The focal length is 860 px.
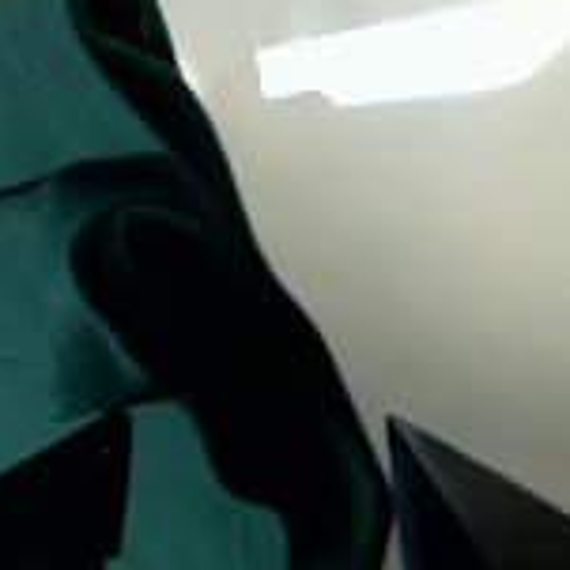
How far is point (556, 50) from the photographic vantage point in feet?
0.45

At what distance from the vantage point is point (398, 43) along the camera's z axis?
0.15 meters

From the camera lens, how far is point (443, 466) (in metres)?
0.14

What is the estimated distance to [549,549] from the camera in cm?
10.9

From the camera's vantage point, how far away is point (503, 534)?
0.11 meters

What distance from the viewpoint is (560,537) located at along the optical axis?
112 millimetres

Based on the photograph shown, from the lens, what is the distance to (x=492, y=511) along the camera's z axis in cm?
12.1

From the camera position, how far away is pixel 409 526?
14.9 centimetres
